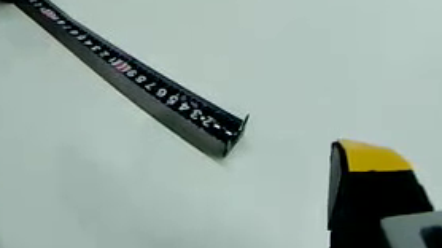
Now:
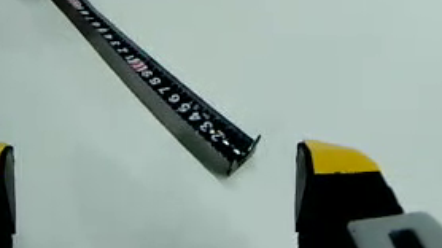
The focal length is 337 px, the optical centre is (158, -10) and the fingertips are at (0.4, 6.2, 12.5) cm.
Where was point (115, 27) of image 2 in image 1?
[93, 33]
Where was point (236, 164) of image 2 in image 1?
[230, 144]
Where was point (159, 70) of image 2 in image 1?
[143, 69]
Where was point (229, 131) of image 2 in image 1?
[219, 115]
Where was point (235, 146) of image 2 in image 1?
[226, 128]
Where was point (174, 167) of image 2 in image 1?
[165, 156]
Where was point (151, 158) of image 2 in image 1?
[140, 150]
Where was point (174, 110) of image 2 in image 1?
[162, 103]
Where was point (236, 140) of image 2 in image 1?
[227, 123]
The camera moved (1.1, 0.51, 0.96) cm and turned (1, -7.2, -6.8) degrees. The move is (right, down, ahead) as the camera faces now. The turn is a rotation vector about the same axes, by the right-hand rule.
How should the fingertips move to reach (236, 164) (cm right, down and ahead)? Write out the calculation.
In image 1: (230, 144)
Lens distortion: too large to triangulate
Estimated depth ≈ 17.4 cm
Right of the camera ≈ 4.5 cm
Down from the camera ≈ 10.2 cm
From the fingertips = (right, down, depth) − fingertips = (4.5, 10.2, 17.4) − (0.4, 6.2, 12.5) = (4.1, 4.0, 4.9) cm
Between the fingers? no
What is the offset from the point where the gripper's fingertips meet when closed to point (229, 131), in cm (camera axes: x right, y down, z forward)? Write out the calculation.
In image 1: (219, 115)
Lens distortion: too large to triangulate
Estimated depth ≈ 18.8 cm
Right of the camera ≈ 4.3 cm
Down from the camera ≈ 8.5 cm
From the fingertips = (right, down, depth) − fingertips = (4.3, 8.5, 18.8) − (0.4, 6.2, 12.5) = (3.9, 2.3, 6.3) cm
Between the fingers? no
